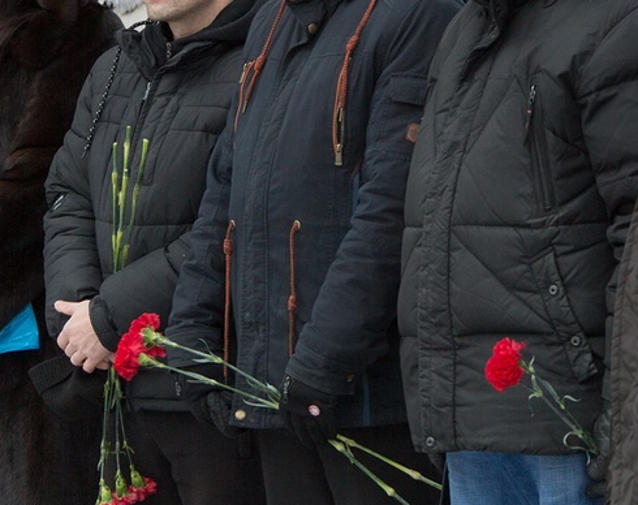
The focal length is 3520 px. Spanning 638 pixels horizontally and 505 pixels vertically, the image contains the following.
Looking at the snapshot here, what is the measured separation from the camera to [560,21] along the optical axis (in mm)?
7069

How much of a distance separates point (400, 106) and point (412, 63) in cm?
11

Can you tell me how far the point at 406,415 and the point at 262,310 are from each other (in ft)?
1.30

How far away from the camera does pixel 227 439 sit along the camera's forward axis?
27.0 ft

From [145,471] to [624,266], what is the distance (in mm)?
2317

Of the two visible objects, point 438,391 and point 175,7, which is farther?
point 175,7

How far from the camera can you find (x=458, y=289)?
7011 mm

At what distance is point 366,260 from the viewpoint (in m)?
7.37

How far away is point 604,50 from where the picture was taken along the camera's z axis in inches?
272

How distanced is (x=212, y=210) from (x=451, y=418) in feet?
4.02

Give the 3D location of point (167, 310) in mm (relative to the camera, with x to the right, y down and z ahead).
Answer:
(-356, 136, 8258)

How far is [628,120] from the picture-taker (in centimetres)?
683

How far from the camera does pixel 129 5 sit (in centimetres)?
966

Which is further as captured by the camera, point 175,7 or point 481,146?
point 175,7

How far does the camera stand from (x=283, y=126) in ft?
25.4

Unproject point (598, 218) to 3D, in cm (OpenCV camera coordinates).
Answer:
(55, -7, 691)

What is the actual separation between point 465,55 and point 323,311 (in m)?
0.62

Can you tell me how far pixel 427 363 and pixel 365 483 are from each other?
0.64 meters

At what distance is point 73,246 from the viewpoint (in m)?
8.59

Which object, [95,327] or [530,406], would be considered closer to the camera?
[530,406]

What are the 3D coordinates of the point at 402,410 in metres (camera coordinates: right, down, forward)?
(0.18, 0.34, 7.66)
